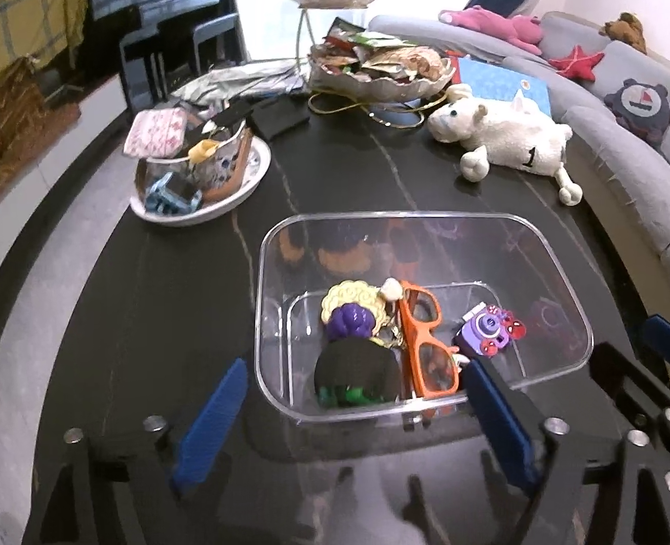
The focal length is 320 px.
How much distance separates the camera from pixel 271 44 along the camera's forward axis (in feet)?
6.854

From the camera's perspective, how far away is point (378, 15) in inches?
66.53

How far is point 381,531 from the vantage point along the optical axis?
17.7 centimetres

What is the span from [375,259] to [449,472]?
19.6cm

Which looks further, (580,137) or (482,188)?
(580,137)

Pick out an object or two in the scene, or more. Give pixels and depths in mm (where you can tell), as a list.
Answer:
- black marble-veined table (343, 184): 418 mm
- pale yellow flower-shaped disc (353, 299)
- white plate (256, 168): 410 mm
- clear plastic bin (538, 238)
- white plush sheep (507, 135): 429 mm

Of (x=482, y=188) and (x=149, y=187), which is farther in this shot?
(x=482, y=188)

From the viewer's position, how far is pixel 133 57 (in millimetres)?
1288

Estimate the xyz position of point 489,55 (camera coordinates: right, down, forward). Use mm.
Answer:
(865, -1256, 1343)

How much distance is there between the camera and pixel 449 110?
446mm

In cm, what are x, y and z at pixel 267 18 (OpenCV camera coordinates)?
(-57.4, -201.5, 188.3)

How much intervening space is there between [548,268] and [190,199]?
379 millimetres

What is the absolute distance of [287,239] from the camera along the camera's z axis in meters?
0.242

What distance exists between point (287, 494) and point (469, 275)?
0.271 meters

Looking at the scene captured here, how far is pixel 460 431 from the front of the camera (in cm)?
22.6

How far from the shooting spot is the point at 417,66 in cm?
46.6

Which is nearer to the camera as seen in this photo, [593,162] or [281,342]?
[281,342]

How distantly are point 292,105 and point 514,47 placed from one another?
6.432ft
